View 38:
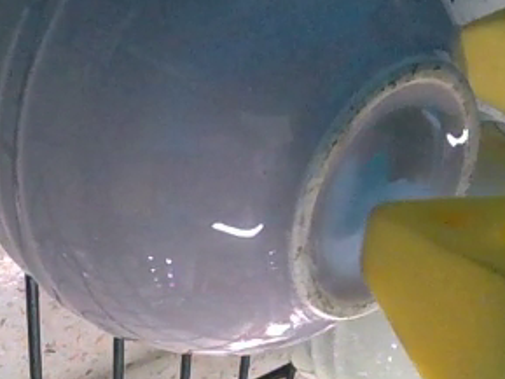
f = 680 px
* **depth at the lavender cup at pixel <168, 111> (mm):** 107
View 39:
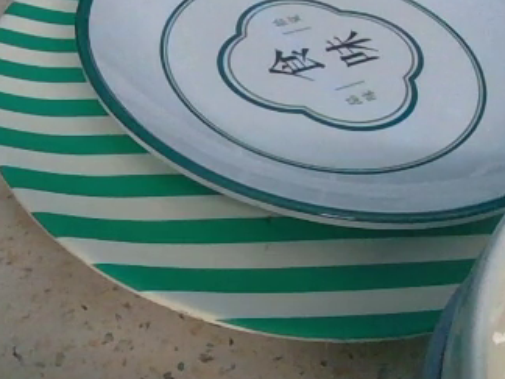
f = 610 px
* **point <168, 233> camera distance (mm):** 190
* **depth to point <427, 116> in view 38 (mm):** 127
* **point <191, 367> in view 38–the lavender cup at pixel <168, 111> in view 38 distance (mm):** 165
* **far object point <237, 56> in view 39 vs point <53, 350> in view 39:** point <237, 56> in view 39
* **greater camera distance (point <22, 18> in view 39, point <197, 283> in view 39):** point <22, 18> in view 39
